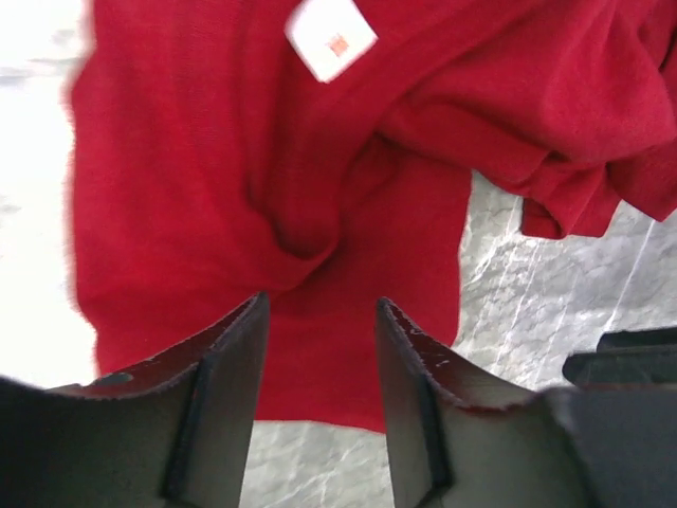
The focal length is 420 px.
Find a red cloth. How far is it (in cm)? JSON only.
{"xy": [234, 177], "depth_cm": 16.7}
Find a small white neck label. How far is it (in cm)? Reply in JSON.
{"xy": [330, 34], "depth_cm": 15.1}
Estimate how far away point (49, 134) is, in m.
0.157
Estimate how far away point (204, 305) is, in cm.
18.3
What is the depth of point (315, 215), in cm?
17.8
